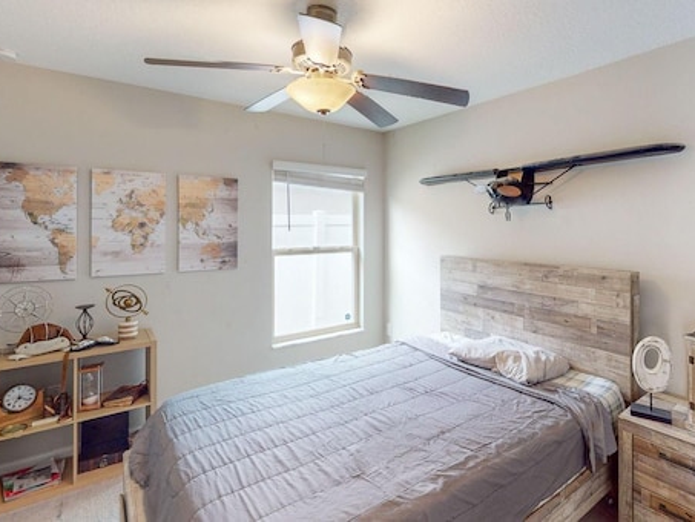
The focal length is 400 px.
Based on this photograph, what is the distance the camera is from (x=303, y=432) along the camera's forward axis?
69.9 inches

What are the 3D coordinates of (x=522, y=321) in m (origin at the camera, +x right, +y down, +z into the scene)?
(1.20, 0.41, 2.68)

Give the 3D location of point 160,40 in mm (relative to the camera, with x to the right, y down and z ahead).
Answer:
(-962, -1141, 2136)

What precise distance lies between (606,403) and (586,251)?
0.92 m

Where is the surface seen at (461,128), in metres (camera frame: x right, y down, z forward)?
(0.94, -1.09, 3.23)

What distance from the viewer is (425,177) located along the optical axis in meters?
3.57

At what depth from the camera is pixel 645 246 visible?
7.13ft

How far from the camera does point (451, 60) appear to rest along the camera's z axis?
2.29 meters

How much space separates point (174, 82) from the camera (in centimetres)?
274

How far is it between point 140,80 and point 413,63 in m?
1.80

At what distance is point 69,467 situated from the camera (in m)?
2.59

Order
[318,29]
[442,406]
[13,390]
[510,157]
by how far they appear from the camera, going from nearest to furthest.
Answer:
1. [318,29]
2. [442,406]
3. [13,390]
4. [510,157]

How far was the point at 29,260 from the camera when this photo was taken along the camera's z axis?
8.43ft

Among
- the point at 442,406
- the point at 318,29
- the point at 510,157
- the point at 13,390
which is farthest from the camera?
the point at 510,157

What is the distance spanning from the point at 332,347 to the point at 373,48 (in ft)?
8.36

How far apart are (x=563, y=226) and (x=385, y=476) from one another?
6.48ft

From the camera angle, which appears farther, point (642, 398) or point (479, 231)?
point (479, 231)

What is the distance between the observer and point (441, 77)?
8.25ft

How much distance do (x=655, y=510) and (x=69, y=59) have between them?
3851mm

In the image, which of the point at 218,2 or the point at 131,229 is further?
the point at 131,229

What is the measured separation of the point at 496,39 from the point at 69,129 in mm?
2624

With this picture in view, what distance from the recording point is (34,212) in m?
2.56

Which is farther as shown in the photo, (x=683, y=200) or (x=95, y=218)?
(x=95, y=218)
